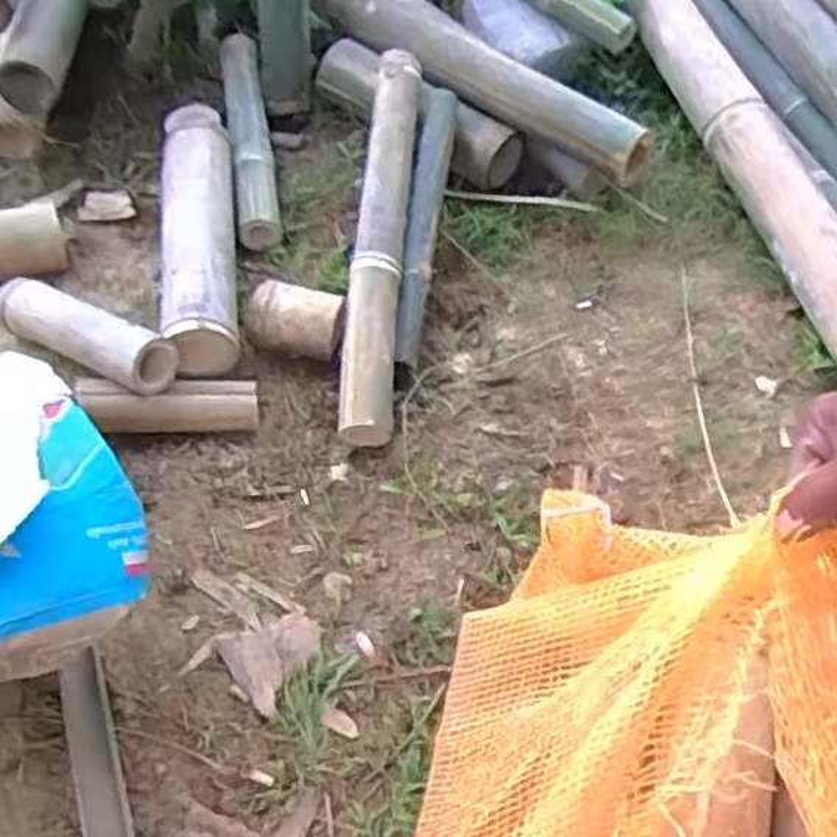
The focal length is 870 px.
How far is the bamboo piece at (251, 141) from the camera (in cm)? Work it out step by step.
Endpoints: (239, 33), (262, 251)
Actual size ~ 29.7 cm
Apparent size = sqrt((262 - 239)**2 + (251 - 33)**2) = 219 px
Depth = focal length * actual size / apparent size = 870 * 29.7 / 219 = 118.0 cm
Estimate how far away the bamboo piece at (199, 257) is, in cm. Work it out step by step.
Endpoints: (190, 104), (200, 376)
Actual size ~ 33.0 cm
Apparent size = sqrt((200 - 190)**2 + (376 - 104)**2) = 272 px
Depth = focal length * actual size / apparent size = 870 * 33.0 / 272 = 105.6 cm
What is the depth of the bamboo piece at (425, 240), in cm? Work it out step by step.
Endpoints: (445, 89), (398, 363)
Actual size ~ 33.9 cm
Apparent size = sqrt((445 - 398)**2 + (363 - 89)**2) = 278 px
Depth = focal length * actual size / apparent size = 870 * 33.9 / 278 = 106.1 cm
